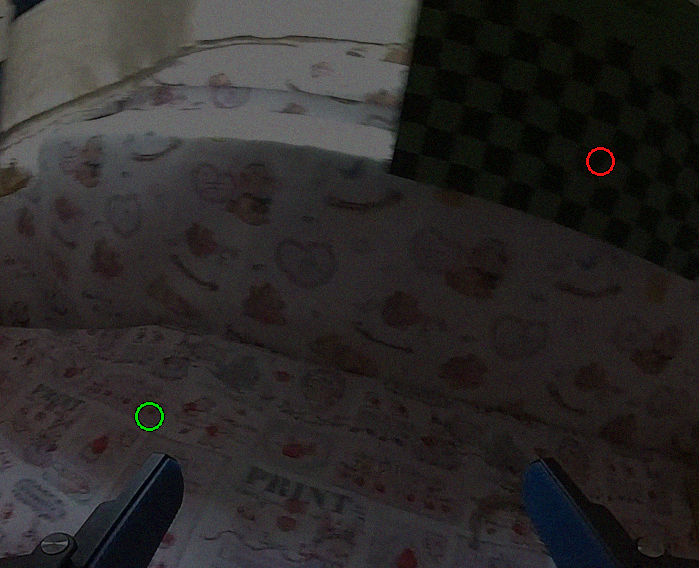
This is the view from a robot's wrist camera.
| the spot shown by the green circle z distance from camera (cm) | 21 |
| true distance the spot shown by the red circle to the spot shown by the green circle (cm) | 27 |
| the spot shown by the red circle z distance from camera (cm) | 15 |
